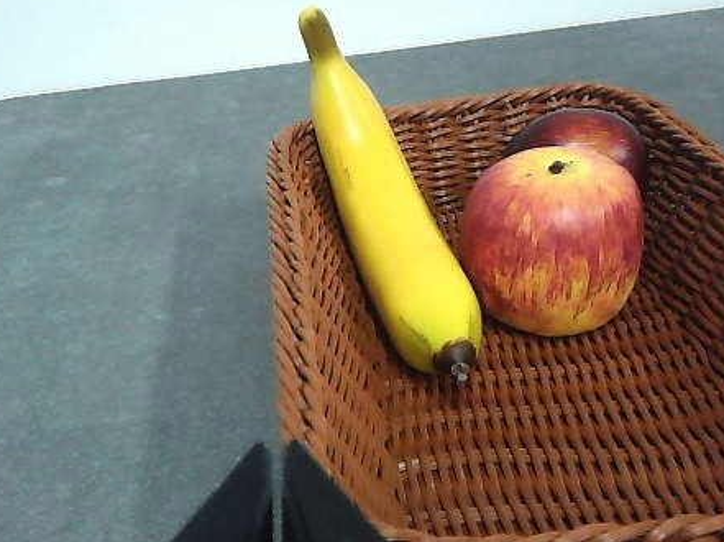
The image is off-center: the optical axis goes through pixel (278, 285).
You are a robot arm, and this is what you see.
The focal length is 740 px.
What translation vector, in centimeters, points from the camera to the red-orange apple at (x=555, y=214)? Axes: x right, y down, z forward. (10.3, -2.6, 27.7)
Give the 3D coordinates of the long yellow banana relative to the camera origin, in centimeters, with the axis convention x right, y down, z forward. (5.3, 0.2, 27.6)
